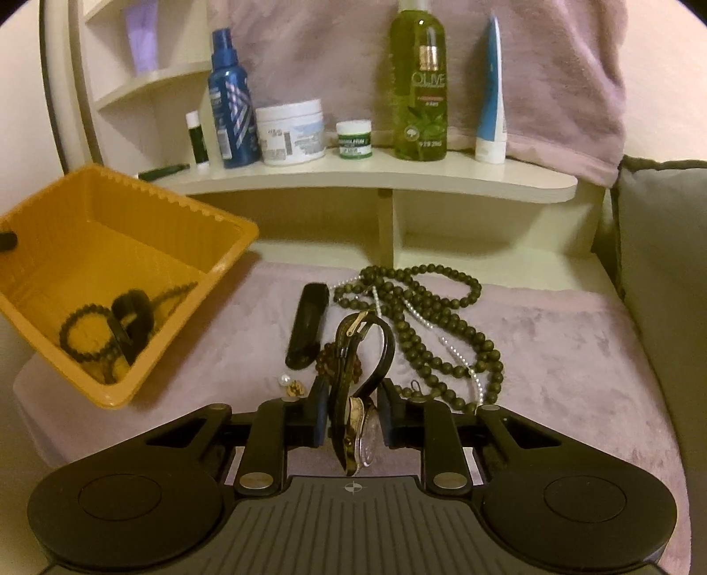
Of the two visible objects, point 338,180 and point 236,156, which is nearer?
point 338,180

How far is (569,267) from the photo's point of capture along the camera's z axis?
0.30 m

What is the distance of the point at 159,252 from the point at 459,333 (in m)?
0.32

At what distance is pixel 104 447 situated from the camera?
16.8cm

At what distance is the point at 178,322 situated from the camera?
0.20 meters

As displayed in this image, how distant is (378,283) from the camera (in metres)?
0.26

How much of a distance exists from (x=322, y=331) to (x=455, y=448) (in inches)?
7.18

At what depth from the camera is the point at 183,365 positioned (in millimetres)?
230

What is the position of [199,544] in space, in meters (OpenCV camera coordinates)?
(-0.024, 0.037, 0.037)

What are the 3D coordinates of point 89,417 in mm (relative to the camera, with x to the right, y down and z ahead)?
(-204, 88, 187)

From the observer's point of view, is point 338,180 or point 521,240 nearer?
point 338,180

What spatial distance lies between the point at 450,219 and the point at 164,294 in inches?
12.07

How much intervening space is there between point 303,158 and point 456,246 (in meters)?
0.18

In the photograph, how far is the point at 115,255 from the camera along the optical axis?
299mm

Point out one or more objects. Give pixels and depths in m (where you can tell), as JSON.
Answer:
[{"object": "black oblong case", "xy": [308, 325], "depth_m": 0.234}, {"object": "dark bead bracelet", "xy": [79, 330]}, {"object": "orange tray", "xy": [132, 230], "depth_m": 0.314}, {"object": "reddish bead bracelet", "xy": [327, 358]}, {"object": "shelf", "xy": [397, 176], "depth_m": 0.238}, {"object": "thin pearl strand", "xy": [473, 375]}]

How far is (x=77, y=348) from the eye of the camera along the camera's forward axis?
0.21 meters

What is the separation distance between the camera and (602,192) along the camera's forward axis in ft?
0.86

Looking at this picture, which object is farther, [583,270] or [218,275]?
[583,270]
